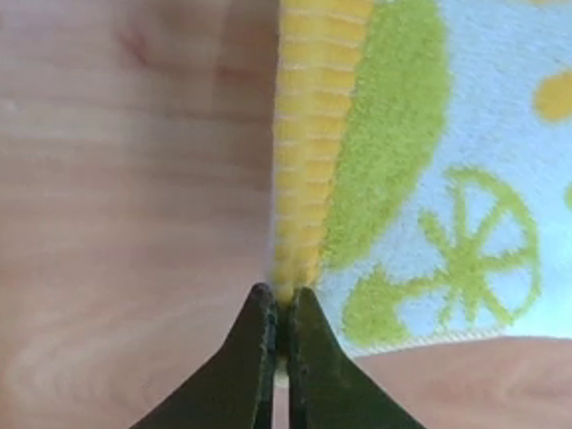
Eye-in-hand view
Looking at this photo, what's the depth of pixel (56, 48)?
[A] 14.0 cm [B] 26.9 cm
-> [A]
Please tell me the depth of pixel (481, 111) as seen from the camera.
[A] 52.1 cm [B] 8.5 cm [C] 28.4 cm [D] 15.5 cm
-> [D]
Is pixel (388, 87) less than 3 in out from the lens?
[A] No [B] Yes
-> [A]
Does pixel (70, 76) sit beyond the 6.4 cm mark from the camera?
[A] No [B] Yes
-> [B]
